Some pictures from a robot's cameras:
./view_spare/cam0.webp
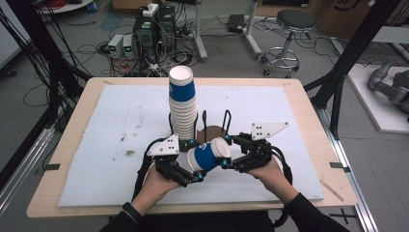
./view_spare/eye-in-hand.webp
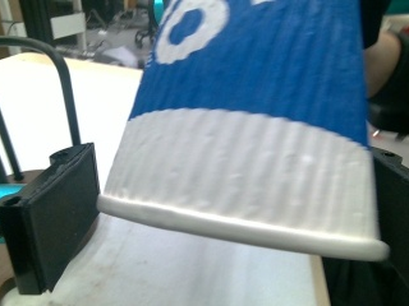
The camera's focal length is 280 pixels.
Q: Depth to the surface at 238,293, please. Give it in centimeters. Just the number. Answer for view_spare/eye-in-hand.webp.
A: 18.8
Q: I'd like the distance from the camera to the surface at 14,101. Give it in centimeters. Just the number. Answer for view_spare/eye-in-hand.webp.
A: 37.7
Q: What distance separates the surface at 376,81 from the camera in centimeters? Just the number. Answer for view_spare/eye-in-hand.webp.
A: 24.5
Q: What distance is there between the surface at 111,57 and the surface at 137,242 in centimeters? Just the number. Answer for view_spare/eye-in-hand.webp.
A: 187.6
